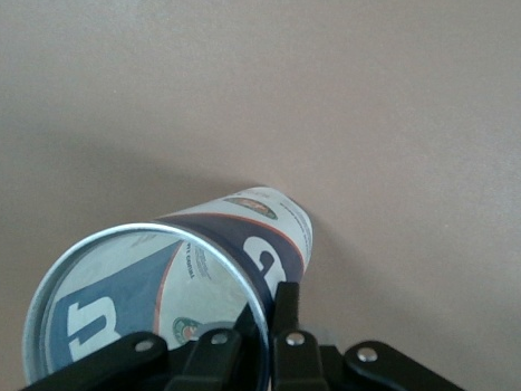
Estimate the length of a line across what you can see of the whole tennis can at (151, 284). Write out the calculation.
True span ≈ 7.6 cm
Opposite edges: (53, 266), (270, 307)
Span in pixels = sqrt((270 - 53)^2 + (307 - 266)^2) = 221 px
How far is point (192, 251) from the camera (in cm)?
22.9
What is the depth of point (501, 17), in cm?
31.7
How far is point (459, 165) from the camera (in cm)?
32.0
